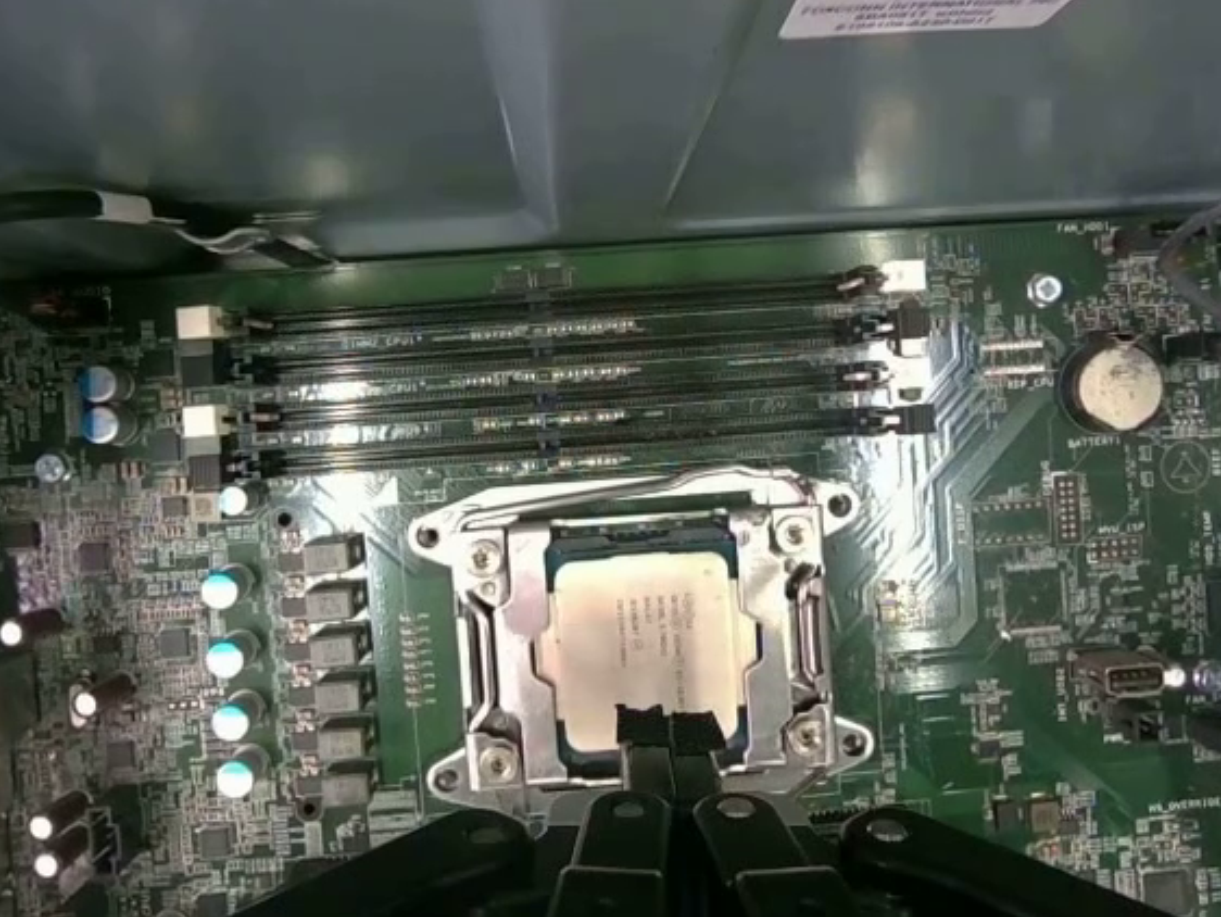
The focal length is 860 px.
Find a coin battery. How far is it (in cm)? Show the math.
Pixel: (1115, 381)
Opposite edges: (1059, 384), (1163, 384)
Span in pixels = 1163 - 1059 = 104 px
Physical span ≈ 2.3 cm
Depth = focal length × physical span / span in pixels = 860 × 2.3 / 104 = 19.0 cm
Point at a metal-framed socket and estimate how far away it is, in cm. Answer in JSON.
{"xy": [492, 639], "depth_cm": 19.3}
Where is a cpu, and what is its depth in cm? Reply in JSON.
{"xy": [639, 622], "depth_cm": 19.2}
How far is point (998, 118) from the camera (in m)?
0.131
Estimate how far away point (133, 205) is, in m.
0.152
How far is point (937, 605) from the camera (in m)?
0.203
